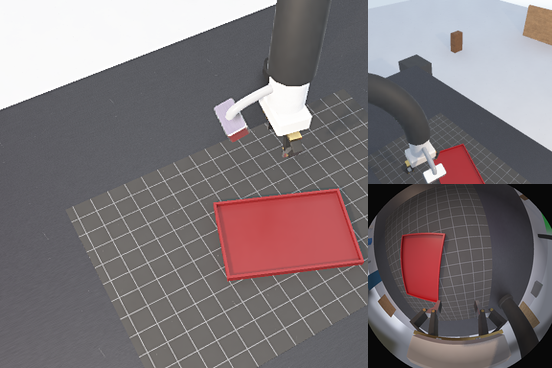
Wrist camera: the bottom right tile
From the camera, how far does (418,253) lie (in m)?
0.152

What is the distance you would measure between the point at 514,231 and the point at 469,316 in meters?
0.421

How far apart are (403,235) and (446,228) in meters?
0.141

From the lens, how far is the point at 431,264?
6.61 inches

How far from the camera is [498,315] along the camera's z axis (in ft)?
0.218

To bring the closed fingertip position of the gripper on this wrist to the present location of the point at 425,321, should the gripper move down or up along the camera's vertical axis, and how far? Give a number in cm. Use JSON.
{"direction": "down", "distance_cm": 26.2}

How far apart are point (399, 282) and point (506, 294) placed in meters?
0.483

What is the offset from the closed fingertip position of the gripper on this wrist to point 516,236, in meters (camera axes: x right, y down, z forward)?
(0.205, -0.191, 0.032)

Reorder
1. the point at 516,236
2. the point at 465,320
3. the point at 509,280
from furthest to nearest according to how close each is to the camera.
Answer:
the point at 465,320, the point at 509,280, the point at 516,236

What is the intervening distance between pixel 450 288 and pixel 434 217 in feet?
0.727

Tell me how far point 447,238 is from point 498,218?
172 mm

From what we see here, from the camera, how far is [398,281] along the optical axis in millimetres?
187

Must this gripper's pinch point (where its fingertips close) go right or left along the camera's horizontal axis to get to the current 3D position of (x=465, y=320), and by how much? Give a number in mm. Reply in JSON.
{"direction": "right", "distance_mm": 36}

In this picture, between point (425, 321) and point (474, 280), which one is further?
point (425, 321)

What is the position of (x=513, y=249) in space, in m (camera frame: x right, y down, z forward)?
(0.190, -0.092, 0.157)

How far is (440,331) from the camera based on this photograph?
1.292 feet

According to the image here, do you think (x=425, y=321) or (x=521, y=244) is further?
(x=425, y=321)

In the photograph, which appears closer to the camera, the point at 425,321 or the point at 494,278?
the point at 494,278

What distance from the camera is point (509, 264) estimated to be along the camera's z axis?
180 mm

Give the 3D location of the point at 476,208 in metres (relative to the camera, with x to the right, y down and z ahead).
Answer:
(0.045, -0.191, 0.106)

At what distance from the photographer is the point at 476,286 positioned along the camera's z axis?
206mm

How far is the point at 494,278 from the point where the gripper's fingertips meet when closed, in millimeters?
158

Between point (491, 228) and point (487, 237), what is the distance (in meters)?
0.035

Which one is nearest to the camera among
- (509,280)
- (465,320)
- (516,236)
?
(516,236)

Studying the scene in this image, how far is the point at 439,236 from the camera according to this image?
0.139m

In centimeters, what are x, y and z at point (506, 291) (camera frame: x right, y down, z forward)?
(20.7, 6.7, 22.9)

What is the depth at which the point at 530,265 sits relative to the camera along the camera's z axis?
18.2cm
